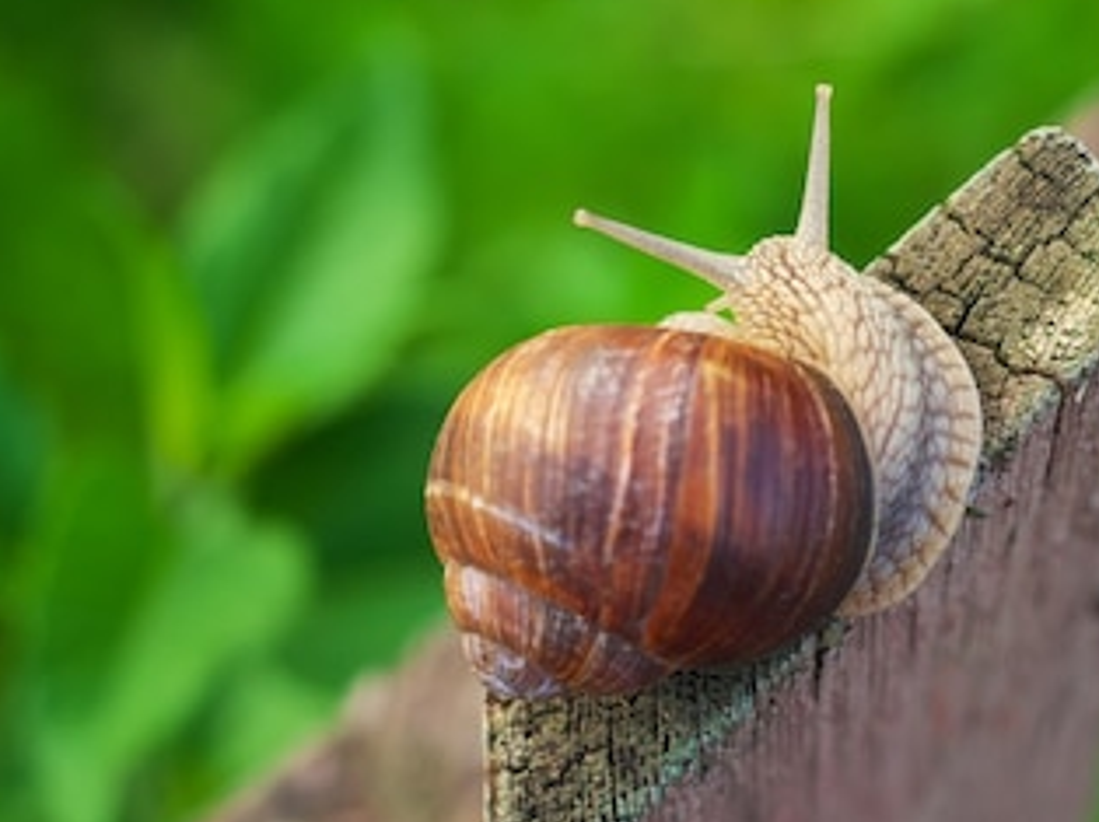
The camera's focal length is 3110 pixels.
Q: how about the snail shell @ (705, 466), is it farther than 0.12 m from the camera
Answer yes or no.
A: Yes
Q: is pixel (656, 442) more distant from the lens than the green leaf @ (134, 638)
Answer yes or no.
A: No
Q: What is the Euclidean distance between the snail shell @ (705, 466) and the green leaf @ (134, 638)?
A: A straight line from the snail shell @ (705, 466) to the green leaf @ (134, 638) would be 0.10 m long.
Q: In this picture, how far from the camera is pixel (677, 480)?
A: Pixel (677, 480) sits 0.25 m from the camera.
Q: Say whether pixel (806, 606) is located less than 0.4 m from the camera that shot this. Answer yes or no.
A: Yes
Q: Could you work out the distance between pixel (1002, 414) and pixel (677, 480)?
A: Measured point to point, pixel (1002, 414) and pixel (677, 480) are 0.03 m apart.
